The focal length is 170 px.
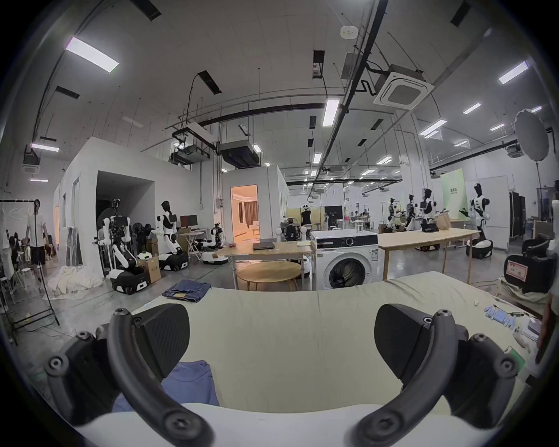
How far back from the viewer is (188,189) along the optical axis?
5.346m

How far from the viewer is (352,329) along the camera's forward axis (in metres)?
0.547

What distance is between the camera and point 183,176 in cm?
510.4

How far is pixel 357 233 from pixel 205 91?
586.0 cm

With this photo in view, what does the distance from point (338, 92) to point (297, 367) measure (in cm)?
545.7

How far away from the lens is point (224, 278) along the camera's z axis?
2744 mm

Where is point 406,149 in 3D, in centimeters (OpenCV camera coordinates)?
(495.5, -293.0, 482.3)

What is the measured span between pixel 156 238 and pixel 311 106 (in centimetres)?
536.7

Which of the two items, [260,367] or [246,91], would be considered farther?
[246,91]

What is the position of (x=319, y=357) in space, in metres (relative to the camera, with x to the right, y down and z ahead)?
(0.131, 0.443, 0.423)

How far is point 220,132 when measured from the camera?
5497mm

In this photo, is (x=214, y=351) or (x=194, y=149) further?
(x=194, y=149)

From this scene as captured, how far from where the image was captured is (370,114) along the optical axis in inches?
208.08

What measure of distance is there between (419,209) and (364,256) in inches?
166.26

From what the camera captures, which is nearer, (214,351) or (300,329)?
(214,351)

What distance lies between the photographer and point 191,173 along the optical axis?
5525 millimetres

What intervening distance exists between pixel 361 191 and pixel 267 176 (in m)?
4.657

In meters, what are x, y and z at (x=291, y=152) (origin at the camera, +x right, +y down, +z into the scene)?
(0.648, -3.949, 8.556)

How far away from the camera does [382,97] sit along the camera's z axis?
2173 mm

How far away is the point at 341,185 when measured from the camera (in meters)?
7.713

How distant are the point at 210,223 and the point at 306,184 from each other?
489.3cm

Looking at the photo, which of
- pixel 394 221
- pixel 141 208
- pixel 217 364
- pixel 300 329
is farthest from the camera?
pixel 394 221

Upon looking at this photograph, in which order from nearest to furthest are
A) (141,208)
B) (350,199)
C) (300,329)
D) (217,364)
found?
(217,364) → (300,329) → (141,208) → (350,199)
